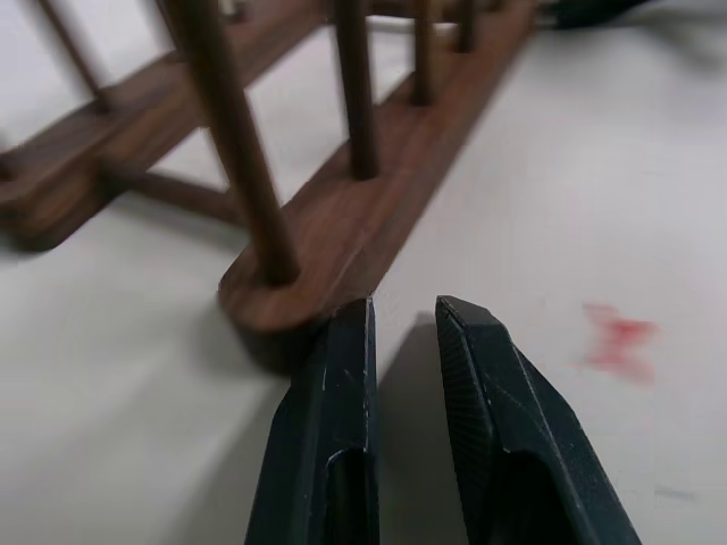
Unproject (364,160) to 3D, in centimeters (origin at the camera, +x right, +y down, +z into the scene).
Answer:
(0.0, -2.9, 11.4)

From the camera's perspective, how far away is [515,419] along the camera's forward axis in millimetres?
63

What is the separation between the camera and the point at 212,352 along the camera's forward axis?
105 mm

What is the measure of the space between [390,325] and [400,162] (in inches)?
1.71

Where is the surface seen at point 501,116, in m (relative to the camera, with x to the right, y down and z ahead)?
(0.050, -0.058, 0.164)

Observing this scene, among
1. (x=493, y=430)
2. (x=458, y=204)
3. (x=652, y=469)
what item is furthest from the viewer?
(x=458, y=204)

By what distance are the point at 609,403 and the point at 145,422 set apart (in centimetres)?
9.7

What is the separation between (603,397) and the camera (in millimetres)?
94

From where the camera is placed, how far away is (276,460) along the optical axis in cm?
6.1

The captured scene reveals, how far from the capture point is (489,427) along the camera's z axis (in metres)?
0.063

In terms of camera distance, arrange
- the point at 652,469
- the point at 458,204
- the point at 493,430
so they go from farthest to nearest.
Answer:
the point at 458,204 > the point at 652,469 > the point at 493,430

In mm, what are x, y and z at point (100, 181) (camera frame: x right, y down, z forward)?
(-87, -31, 148)

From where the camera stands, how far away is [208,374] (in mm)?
102

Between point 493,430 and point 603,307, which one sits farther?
point 603,307

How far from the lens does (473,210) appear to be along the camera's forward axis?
13.3 centimetres

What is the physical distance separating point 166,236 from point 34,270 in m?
0.038

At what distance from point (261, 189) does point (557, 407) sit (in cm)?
5.9

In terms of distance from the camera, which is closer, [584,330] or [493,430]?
[493,430]

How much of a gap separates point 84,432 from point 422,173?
99mm

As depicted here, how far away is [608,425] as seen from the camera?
3.54 inches

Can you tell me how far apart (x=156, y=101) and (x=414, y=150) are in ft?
0.335

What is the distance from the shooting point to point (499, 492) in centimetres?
6.3

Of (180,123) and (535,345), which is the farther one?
(180,123)
